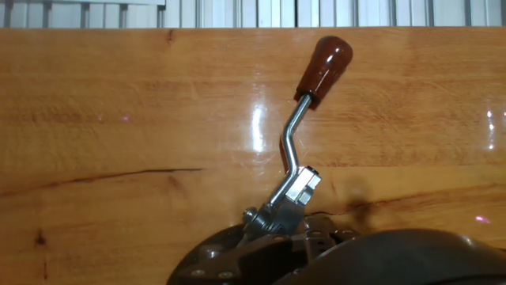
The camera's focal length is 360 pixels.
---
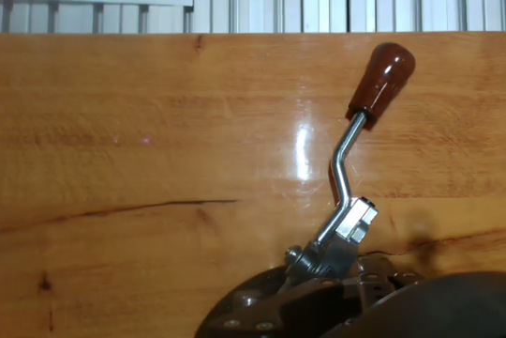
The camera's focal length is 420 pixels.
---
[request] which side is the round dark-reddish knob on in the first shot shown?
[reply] right
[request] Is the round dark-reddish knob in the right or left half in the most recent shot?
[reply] right
